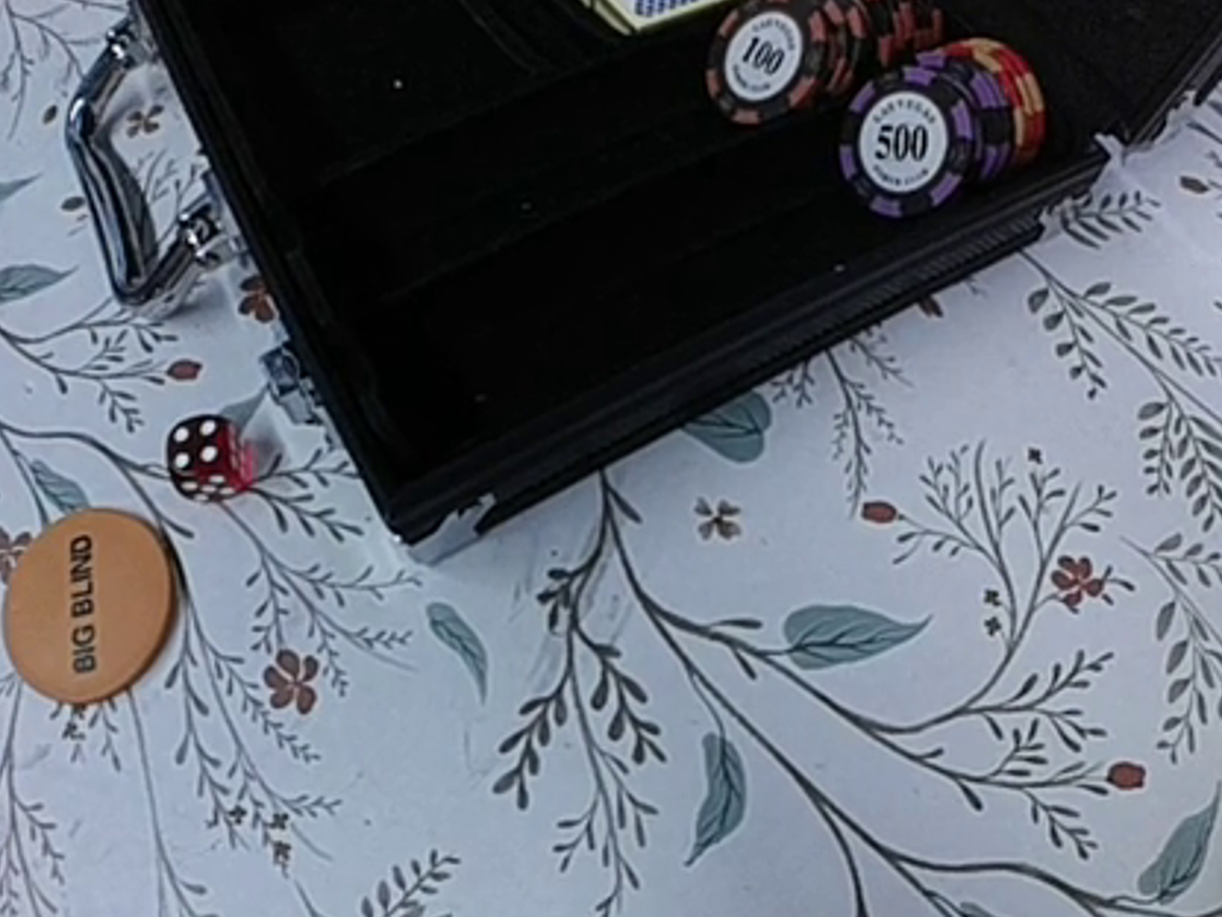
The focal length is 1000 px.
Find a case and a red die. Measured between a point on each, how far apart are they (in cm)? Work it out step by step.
Case: at (527, 260), depth ≈ 22.9 cm
Red die: at (207, 459), depth ≈ 21.7 cm
Gap across the image ≈ 8.7 cm
Depth gap = 22.9 - 21.7 = 1.2 cm
Total distance = √(gap across the image² + depth gap²) = √(8.7² + 1.2²) = 8.8 cm
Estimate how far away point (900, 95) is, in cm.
23.1
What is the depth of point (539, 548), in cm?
22.5
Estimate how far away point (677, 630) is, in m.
0.22
